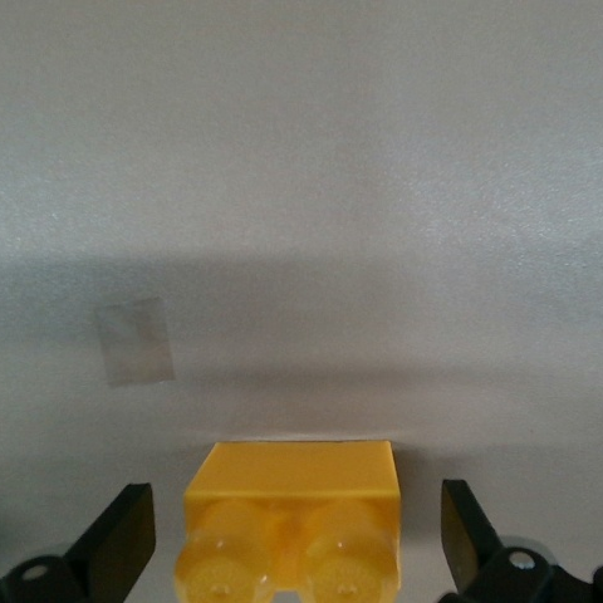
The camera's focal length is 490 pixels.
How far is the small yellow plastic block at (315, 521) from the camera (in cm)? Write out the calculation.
Physical size ≈ 6.2 cm
Endpoints: (186, 521), (398, 521)
Size in the image = 398 - 186 = 212 px
Depth = focal length × physical size / size in the image = 490 × 6.2 / 212 = 14.3 cm
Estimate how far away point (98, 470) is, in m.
0.175
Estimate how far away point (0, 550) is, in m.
0.179
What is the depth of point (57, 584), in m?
0.099
